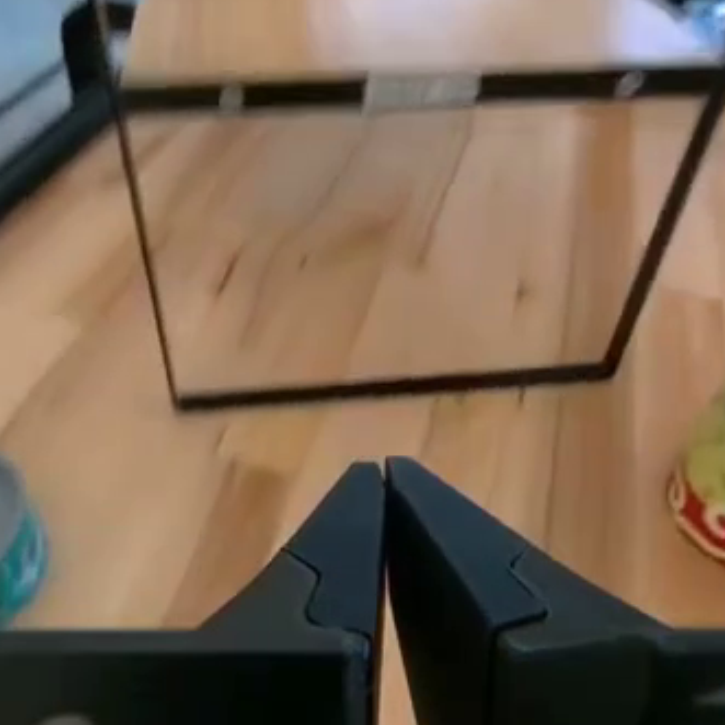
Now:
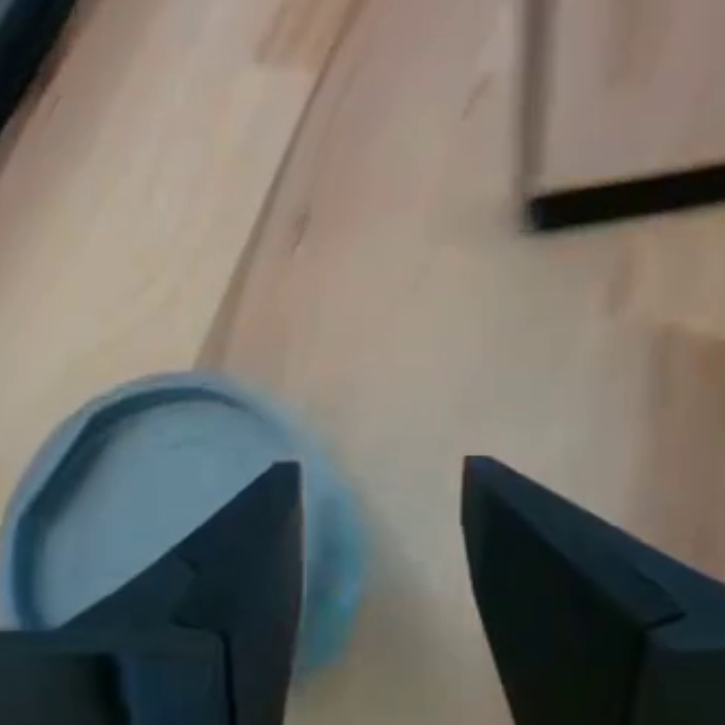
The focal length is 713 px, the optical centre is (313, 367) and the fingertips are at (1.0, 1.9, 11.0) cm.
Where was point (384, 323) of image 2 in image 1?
[88, 452]
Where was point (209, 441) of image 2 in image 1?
out of view
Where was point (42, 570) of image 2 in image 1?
out of view
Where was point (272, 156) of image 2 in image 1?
[47, 363]
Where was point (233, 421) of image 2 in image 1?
out of view
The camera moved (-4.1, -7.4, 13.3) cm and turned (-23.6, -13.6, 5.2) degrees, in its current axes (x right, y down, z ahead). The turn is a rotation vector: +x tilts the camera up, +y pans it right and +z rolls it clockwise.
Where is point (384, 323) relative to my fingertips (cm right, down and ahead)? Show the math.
Same point in image 1: (88, 452)
Lens distortion: small
Without the rotation = (88, 452) rotated by (23.6, 13.6, -5.2) degrees = (257, 166)
Parallax in y = 166 - 323 = -157 px
Pixels from centre = 166 - 367 = -201 px
Depth = (focal length × move down - pixels from centre × move ahead) / parallax = (713 × (-7.4) - (-201) × 13.3) / (-157) = (-5276.2 - (-2673.3)) / (-157) = -2602.9 / (-157) = 16.6 cm
Right of the camera = (x - centre x) × depth / focal length = (384 - 313) × 16.6 / 713 = 1.7 cm
Down from the camera = (y - centre y) × depth / focal length = (323 - 367) × 16.6 / 713 = -1.0 cm
From the fingertips = (right, down, depth) - fingertips = (1.7, -1.0, 16.6) - (1.0, 1.9, 11.0) = (0.7, -2.9, 5.6) cm
Is that point where the fingertips would close? no
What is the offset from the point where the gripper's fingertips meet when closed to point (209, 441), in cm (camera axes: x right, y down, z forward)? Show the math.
Same point in image 1: out of view, so can't triangulate
Estimated depth ≈ 14.1 cm
Right of the camera = (x - centre x) × depth / focal length = (209 - 313) × 14.1 / 713 = -2.1 cm
Down from the camera = (y - centre y) × depth / focal length = (441 - 367) × 14.1 / 713 = 1.5 cm
From the fingertips = (right, down, depth) - fingertips = (-2.1, 1.5, 14.1) - (1.0, 1.9, 11.0) = (-3.1, -0.4, 3.1) cm
Is that point where the fingertips would close? no
